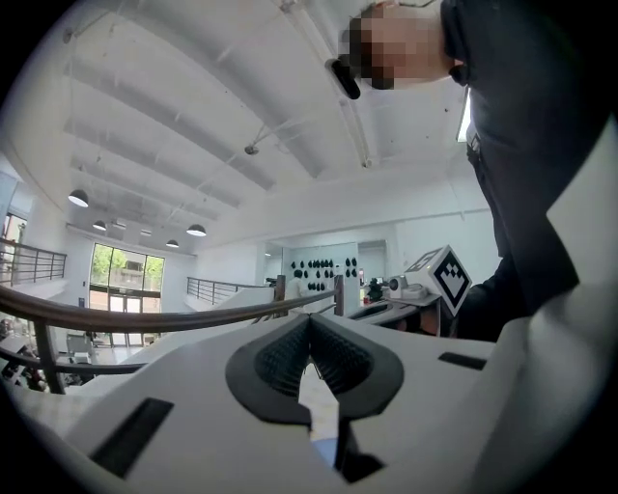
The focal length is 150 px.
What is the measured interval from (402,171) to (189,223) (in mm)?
7497

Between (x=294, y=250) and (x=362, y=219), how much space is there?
11.085 ft

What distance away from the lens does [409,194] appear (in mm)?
2314

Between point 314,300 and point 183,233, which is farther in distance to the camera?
point 183,233

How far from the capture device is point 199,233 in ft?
11.153

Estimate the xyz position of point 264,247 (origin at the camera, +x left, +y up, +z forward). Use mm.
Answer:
(1348, -93, 4423)

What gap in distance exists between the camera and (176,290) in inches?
207.79

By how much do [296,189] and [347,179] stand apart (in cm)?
130.1

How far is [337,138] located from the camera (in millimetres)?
2363

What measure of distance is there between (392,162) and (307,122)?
6.006ft

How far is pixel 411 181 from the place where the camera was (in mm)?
2330

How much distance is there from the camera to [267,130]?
2.104 metres

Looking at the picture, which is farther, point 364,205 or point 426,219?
point 364,205

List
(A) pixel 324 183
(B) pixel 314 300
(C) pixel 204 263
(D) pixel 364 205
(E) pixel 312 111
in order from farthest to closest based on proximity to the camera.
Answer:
(C) pixel 204 263 > (A) pixel 324 183 > (D) pixel 364 205 > (E) pixel 312 111 > (B) pixel 314 300

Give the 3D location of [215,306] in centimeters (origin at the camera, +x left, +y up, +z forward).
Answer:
(147.5, -99.8, 202.6)

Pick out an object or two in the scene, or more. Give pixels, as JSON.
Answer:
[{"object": "railing", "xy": [174, 319]}]

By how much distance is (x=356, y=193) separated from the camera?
9.354 ft

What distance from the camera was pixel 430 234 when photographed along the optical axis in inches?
80.12
